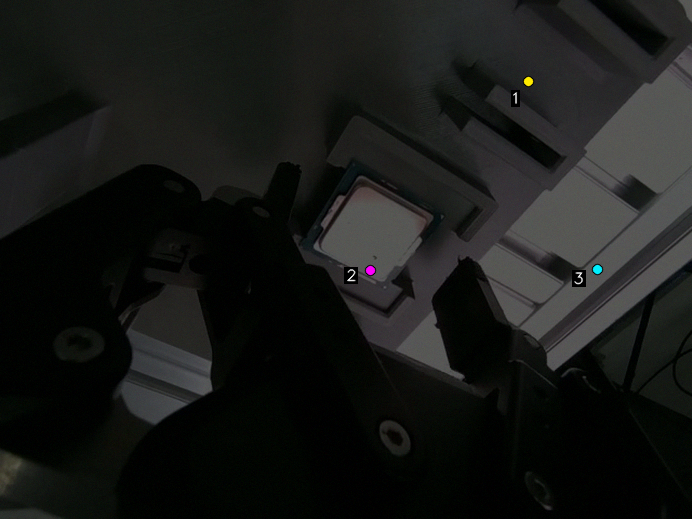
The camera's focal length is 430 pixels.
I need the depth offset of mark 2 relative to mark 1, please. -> 0.9 inches
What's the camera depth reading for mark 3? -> 7.1 inches
